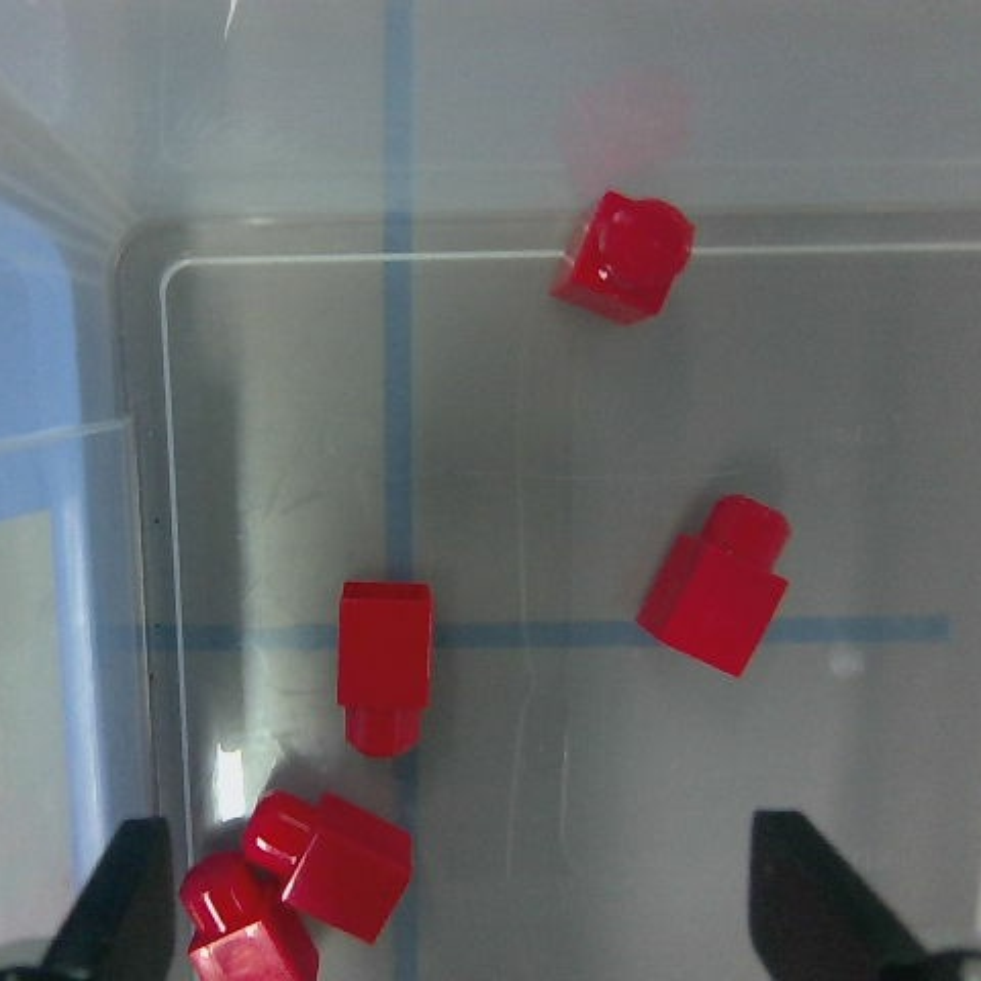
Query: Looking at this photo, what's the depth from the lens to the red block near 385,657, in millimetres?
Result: Looks like 317 millimetres.
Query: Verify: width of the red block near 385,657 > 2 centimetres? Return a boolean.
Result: True
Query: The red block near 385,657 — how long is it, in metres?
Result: Looks like 0.060 metres.
